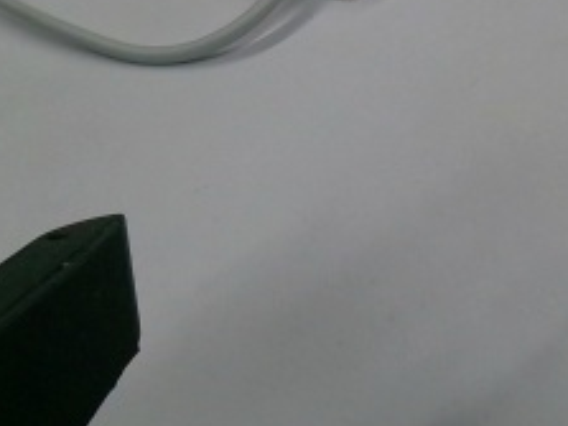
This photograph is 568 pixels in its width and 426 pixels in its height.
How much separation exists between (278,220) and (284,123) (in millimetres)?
43

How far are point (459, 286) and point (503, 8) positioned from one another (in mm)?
127

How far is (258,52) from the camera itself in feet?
0.778

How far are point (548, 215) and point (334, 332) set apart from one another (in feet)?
0.260

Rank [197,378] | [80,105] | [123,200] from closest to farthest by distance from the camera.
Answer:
[197,378] → [123,200] → [80,105]

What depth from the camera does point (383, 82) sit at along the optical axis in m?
0.214

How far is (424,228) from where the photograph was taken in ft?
0.586

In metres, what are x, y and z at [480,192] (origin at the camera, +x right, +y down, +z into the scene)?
(0.067, -0.007, 0.181)

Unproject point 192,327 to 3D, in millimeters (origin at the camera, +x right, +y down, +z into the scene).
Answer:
(-28, 36, 180)

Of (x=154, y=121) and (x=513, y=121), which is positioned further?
(x=154, y=121)

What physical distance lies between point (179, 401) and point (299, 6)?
0.171 metres

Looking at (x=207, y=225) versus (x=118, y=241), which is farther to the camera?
(x=207, y=225)

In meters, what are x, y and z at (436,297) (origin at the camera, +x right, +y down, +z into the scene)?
(0.048, 0.026, 0.166)

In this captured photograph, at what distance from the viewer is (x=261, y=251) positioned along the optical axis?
0.188 meters

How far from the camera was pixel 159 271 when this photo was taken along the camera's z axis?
19.3cm

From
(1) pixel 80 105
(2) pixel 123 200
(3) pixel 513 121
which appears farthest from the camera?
(1) pixel 80 105

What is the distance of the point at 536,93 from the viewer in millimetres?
196

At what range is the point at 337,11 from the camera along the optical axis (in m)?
0.240

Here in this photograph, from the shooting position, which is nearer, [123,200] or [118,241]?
[118,241]

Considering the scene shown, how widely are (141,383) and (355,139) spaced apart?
11.0 centimetres

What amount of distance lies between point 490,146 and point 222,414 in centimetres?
12.5

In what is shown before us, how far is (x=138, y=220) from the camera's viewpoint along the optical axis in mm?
206

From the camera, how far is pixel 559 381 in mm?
145
